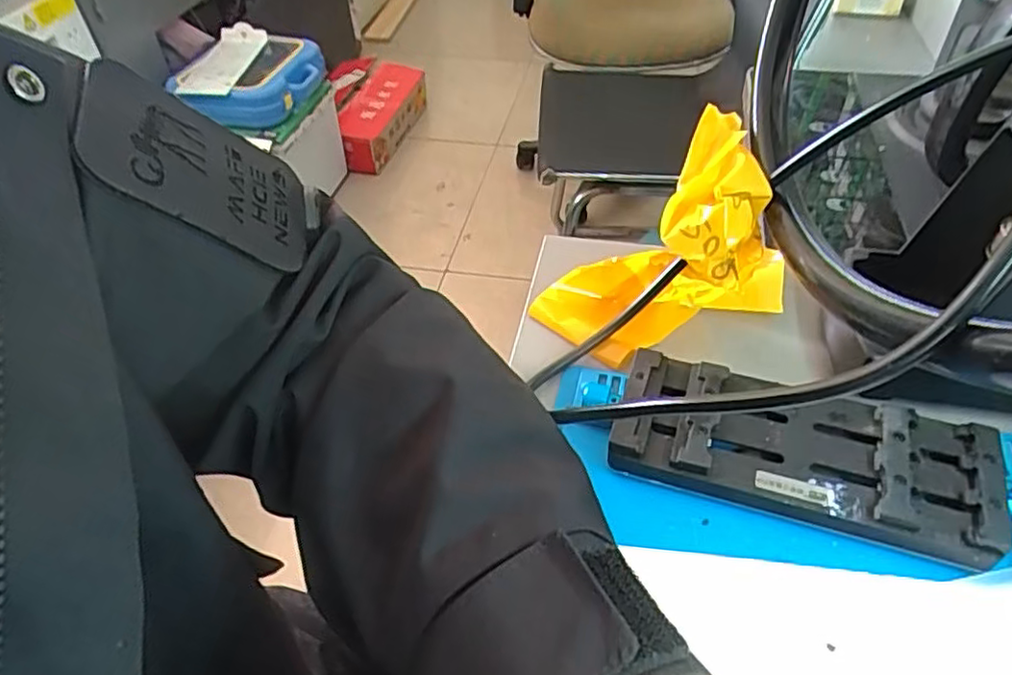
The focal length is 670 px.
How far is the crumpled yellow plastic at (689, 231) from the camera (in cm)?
34.1
